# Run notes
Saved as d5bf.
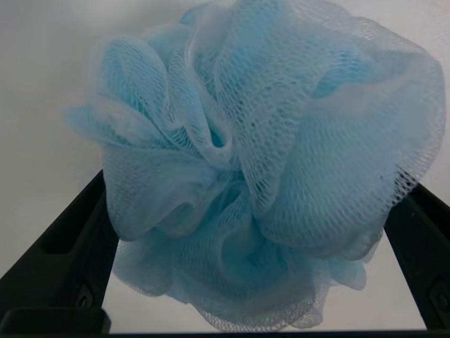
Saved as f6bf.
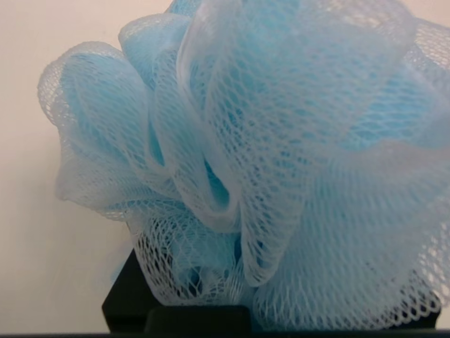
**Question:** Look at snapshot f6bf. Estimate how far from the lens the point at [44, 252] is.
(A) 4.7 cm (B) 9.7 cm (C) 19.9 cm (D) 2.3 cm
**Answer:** (C) 19.9 cm

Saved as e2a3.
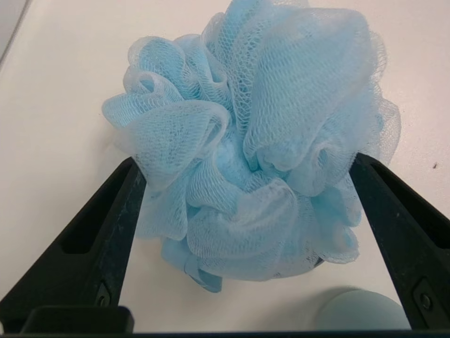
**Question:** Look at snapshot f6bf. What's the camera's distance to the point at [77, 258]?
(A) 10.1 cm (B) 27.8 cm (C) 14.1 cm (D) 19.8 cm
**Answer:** (D) 19.8 cm

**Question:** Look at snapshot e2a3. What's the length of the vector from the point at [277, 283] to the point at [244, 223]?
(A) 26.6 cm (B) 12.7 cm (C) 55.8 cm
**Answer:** (B) 12.7 cm

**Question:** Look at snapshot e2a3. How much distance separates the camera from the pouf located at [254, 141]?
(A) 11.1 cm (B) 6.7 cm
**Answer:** (A) 11.1 cm

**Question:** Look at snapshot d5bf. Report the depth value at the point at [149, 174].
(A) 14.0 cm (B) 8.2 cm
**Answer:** (B) 8.2 cm

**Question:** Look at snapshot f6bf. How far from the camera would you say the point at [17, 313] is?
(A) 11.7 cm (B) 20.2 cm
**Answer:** (B) 20.2 cm

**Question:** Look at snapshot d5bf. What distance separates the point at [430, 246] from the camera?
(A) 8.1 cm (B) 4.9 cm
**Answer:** (A) 8.1 cm

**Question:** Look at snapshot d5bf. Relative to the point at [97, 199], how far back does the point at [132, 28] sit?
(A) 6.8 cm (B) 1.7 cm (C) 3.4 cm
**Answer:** (A) 6.8 cm

